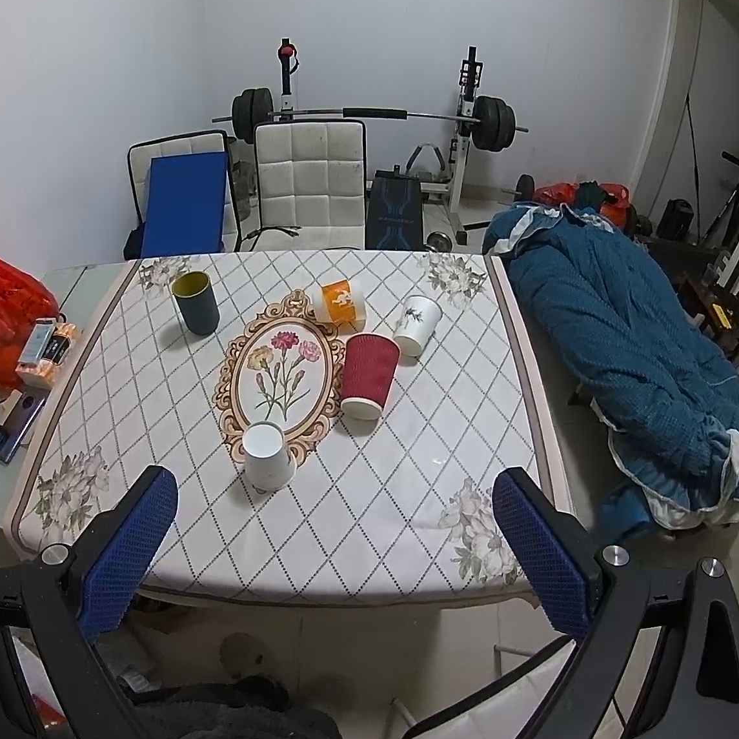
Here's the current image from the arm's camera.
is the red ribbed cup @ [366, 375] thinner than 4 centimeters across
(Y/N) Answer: N
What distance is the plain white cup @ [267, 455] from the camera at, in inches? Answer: Depth: 18.9 inches.
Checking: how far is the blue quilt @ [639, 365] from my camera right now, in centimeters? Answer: About 103.0 centimeters.
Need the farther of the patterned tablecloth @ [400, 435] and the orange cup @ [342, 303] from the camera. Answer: It would be the orange cup.
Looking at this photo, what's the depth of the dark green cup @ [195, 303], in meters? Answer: It's roughly 0.669 meters from the lens.
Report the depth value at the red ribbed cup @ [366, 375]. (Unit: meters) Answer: Somewhere near 0.585 meters.
